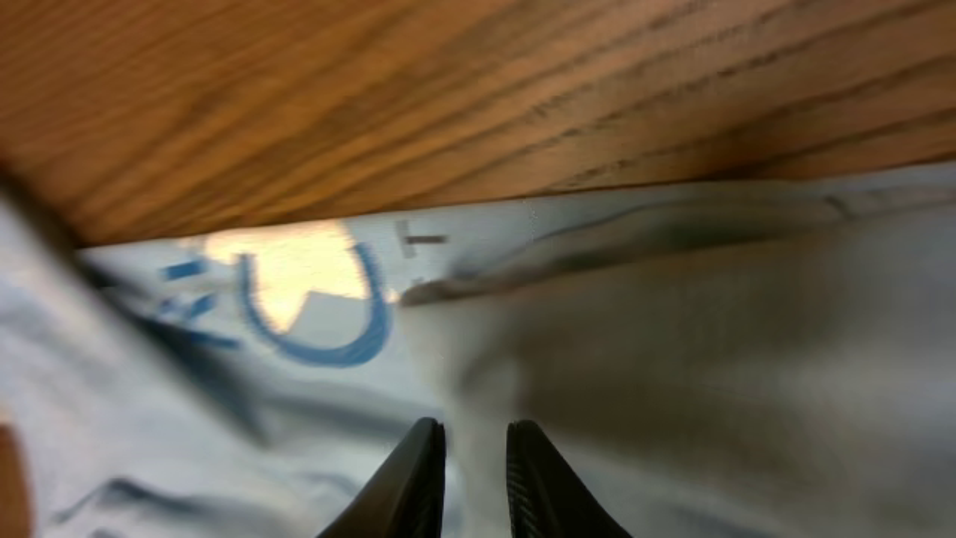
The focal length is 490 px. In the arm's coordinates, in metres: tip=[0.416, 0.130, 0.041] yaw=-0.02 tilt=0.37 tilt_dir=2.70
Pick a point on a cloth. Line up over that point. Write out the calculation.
Cloth: pixel (705, 322)
Where the gripper would land: (529, 347)
Offset right in the picture ≈ 0.045 m
Offset up in the picture ≈ 0.014 m
Picture right, in the arm's axes = (cos(yaw), sin(yaw)) = (cos(-0.02), sin(-0.02)) = (1.000, -0.020)
Picture up, in the arm's axes = (-sin(yaw), cos(yaw)) = (0.020, 1.000)
Move = offset right · picture right + offset up · picture up = 0.045 · (1.000, -0.020) + 0.014 · (0.020, 1.000) = (0.045, 0.013) m
Goal = tip + move = (0.416, 0.130) + (0.045, 0.013) = (0.461, 0.143) m
Distance to move = √(0.045² + 0.013²) = 0.047 m
Lined up before the move (within 0.02 m)? 0.047 ≥ 0.02, so no
